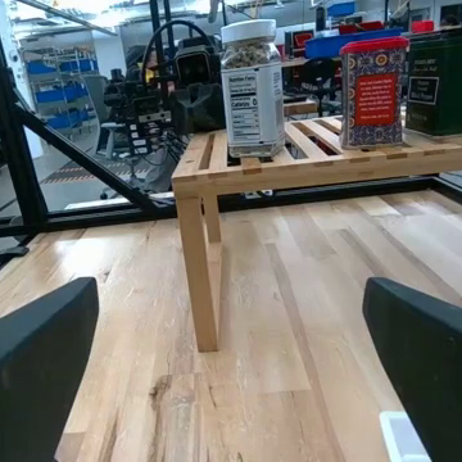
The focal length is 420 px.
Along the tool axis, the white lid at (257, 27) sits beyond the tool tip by 26.4 centimetres.
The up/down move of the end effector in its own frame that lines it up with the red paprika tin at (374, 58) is 6.7 centimetres up.
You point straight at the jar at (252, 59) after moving 3.4 centimetres to the right and 6.7 centimetres up.
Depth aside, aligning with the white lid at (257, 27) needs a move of 3.7 centimetres to the right and 9.0 centimetres up.
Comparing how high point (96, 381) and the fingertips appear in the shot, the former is lower.
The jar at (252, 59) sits 33.6 centimetres from the camera.
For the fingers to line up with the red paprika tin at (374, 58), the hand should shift 12.5 centimetres to the right.
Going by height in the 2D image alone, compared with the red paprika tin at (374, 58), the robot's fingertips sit lower.
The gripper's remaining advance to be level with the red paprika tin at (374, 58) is 24.7 centimetres.
